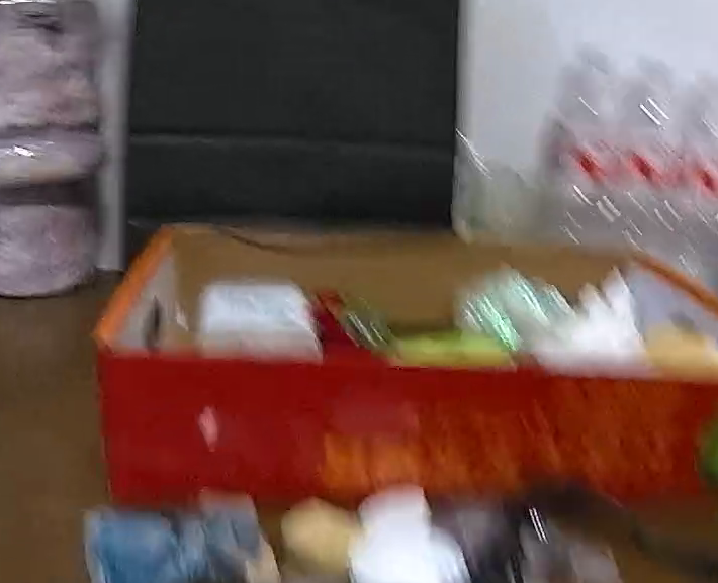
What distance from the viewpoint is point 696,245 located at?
2.269 ft

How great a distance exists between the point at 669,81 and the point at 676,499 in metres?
0.477

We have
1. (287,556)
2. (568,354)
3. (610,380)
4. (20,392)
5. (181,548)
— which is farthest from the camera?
(568,354)

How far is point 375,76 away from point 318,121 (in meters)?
0.055

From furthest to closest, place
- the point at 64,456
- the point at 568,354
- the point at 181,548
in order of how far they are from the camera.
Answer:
the point at 568,354
the point at 64,456
the point at 181,548

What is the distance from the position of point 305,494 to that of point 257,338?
0.117 meters

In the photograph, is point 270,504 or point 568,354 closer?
point 270,504

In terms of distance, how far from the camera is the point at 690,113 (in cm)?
66.4

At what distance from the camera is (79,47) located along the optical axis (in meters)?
0.538

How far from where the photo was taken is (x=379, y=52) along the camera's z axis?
54.5 cm

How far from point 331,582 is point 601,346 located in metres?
0.279

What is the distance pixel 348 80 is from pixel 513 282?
19.9 cm

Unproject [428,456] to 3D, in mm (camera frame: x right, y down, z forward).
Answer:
(28, 65, 297)

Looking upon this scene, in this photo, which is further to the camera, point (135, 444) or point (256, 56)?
point (256, 56)

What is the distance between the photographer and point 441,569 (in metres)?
0.250

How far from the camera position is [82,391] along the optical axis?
407 mm

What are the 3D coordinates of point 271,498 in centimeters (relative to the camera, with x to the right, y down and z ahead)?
(-3.5, 8.3, 29.6)

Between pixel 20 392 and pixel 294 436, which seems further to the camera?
pixel 20 392

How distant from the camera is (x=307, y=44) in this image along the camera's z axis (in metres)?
0.544

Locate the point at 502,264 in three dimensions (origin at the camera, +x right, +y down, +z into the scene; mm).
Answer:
(98, -20, 513)

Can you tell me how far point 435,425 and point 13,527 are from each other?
0.580 ft

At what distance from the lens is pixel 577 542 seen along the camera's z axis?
28.9 cm

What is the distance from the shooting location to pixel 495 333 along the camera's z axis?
0.451 metres
